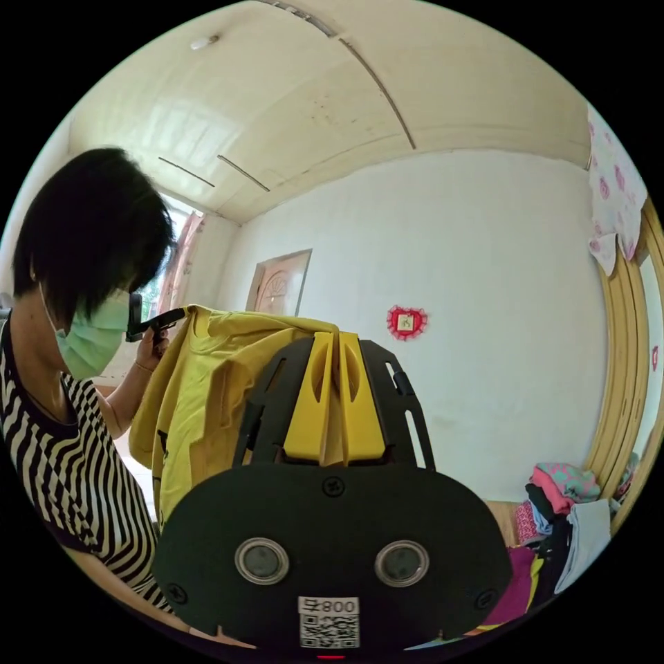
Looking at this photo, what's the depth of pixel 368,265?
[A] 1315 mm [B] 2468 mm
[A] 1315 mm
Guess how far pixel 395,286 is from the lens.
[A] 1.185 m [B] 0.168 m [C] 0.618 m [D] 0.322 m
[A] 1.185 m
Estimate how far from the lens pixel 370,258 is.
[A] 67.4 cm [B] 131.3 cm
[B] 131.3 cm
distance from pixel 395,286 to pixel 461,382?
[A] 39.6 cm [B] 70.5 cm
[B] 70.5 cm
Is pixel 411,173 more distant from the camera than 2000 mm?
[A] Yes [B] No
[B] No
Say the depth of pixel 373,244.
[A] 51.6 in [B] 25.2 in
[A] 51.6 in
